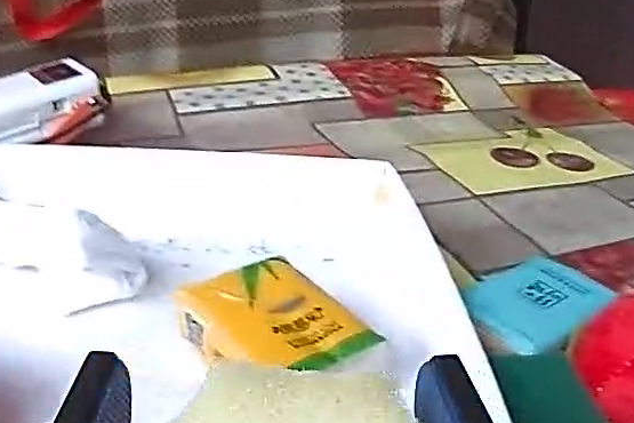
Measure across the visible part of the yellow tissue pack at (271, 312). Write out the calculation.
Real size ≈ 7.4 cm
Edge pixels: (176, 302), (363, 322)
Size in the image = √((363 − 176)² + (322 − 302)²) = 188 px
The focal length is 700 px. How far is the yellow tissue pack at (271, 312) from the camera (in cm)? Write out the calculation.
Depth = focal length × real size / size in the image = 700 × 7.4 / 188 = 27.6 cm
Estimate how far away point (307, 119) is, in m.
0.597
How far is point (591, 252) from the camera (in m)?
0.390
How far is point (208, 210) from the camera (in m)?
0.403
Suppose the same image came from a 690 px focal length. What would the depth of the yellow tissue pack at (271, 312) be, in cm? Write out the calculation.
Depth = focal length × real size / size in the image = 690 × 7.4 / 188 = 27.2 cm
